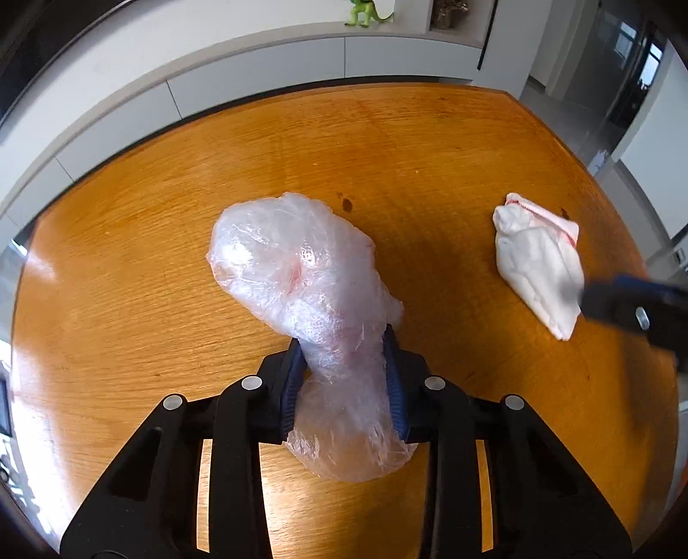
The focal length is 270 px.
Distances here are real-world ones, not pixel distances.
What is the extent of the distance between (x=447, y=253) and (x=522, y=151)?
162mm

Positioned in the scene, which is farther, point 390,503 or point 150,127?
point 150,127

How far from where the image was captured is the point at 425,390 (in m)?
0.073

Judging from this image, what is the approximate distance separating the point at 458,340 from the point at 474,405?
52 millimetres

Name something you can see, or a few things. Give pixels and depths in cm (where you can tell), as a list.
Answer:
- orange wooden tabletop [128, 257]: 13.6 cm
- green dinosaur [365, 14]
- crumpled clear plastic bag [300, 283]
- white bag [538, 275]: 12.0 cm

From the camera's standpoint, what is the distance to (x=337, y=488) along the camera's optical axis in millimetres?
90

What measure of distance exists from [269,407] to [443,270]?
0.108m

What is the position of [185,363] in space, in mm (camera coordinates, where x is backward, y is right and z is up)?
(-111, -80, -42)

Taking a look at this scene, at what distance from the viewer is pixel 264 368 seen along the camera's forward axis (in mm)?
87

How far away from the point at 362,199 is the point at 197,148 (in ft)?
0.496

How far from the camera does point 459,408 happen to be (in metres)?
0.064

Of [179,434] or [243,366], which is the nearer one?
[179,434]

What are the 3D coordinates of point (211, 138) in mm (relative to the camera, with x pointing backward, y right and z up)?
(-185, -116, 123)

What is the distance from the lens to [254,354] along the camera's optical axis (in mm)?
115

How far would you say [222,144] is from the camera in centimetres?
18.0

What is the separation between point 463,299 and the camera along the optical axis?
0.128 metres

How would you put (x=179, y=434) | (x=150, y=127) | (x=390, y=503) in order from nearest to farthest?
(x=179, y=434)
(x=390, y=503)
(x=150, y=127)

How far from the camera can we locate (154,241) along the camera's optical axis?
0.141 metres
